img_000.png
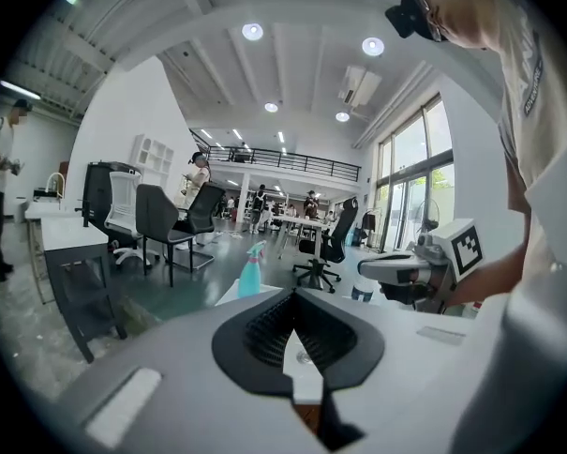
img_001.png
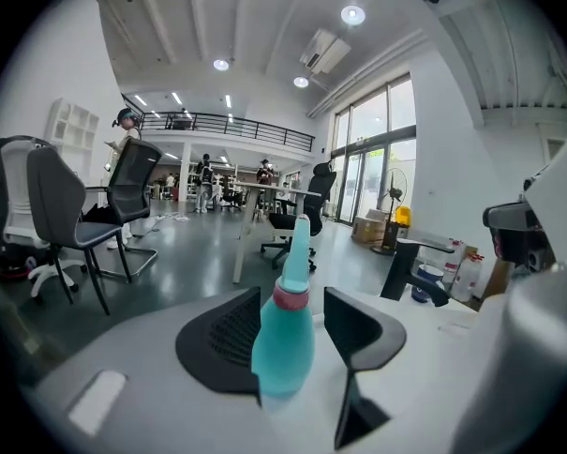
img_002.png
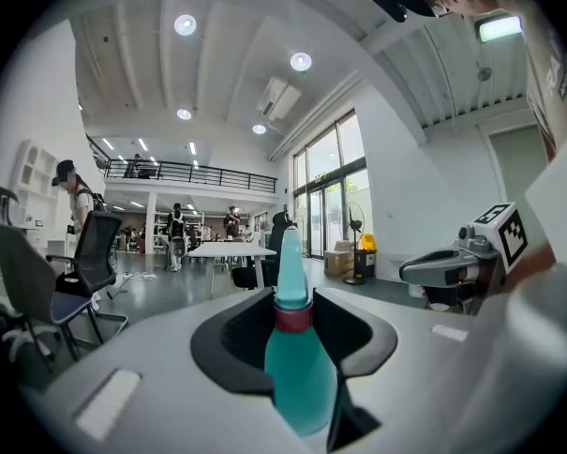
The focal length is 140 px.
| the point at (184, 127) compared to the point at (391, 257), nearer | point at (391, 257) |
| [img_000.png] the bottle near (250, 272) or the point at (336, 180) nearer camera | bottle near (250, 272) |
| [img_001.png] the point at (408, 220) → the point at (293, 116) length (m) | 5.86 |
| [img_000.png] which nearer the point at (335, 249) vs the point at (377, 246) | point at (335, 249) |
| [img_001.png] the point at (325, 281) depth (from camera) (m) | 1.19 |
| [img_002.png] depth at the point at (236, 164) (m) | 5.72 |
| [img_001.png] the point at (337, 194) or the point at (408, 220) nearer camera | point at (408, 220) |
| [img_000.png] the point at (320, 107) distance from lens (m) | 4.81 |
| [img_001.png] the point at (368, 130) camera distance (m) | 3.19 |
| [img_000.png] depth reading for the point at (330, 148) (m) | 5.75 |
